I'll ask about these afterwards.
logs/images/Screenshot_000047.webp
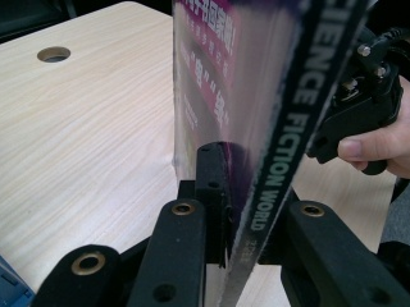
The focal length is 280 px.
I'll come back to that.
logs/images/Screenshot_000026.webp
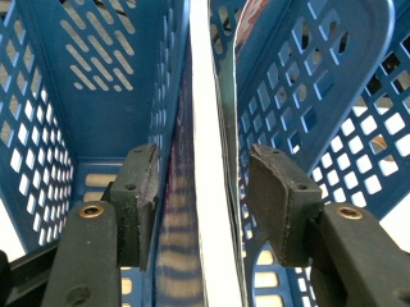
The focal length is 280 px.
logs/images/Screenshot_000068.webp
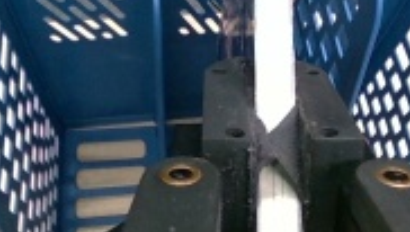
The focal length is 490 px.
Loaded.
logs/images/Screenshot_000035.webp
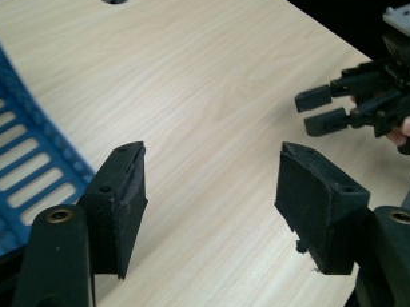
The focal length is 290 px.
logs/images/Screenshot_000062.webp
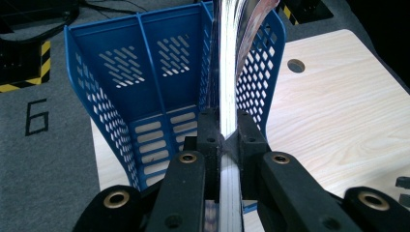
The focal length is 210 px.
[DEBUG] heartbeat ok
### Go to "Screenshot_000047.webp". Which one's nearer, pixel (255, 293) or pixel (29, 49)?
pixel (255, 293)

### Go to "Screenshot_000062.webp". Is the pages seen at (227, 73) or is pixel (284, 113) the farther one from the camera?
pixel (284, 113)

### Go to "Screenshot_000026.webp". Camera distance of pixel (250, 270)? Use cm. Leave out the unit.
23.5

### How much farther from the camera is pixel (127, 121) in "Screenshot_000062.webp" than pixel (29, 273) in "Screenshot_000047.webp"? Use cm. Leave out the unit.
23.9

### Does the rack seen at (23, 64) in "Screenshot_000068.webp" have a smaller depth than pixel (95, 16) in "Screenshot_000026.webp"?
no

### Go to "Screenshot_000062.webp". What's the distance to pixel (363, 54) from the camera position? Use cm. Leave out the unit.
62.2

